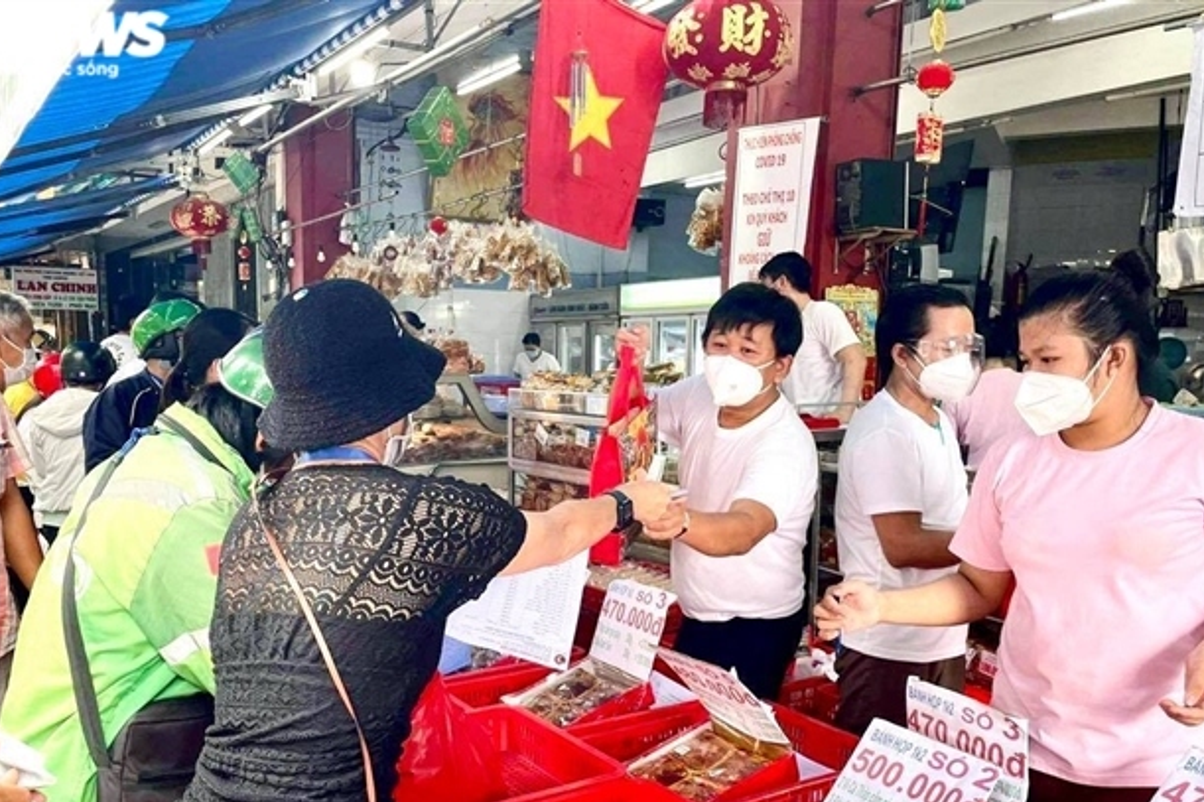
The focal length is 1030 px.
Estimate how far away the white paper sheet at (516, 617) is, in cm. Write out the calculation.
Endpoints: (449, 615), (579, 615)
Actual size ≈ 32.3 cm
Size in the image = 579 − 449 = 130 px
Depth = focal length × actual size / size in the image = 1030 × 32.3 / 130 = 255.9 cm
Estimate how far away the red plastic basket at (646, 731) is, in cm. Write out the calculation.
Endpoints: (586, 744), (708, 716)
Actual size ≈ 28.1 cm
Size in the image = √((708 − 586)² + (744 − 716)²) = 125 px
Depth = focal length × actual size / size in the image = 1030 × 28.1 / 125 = 231.5 cm
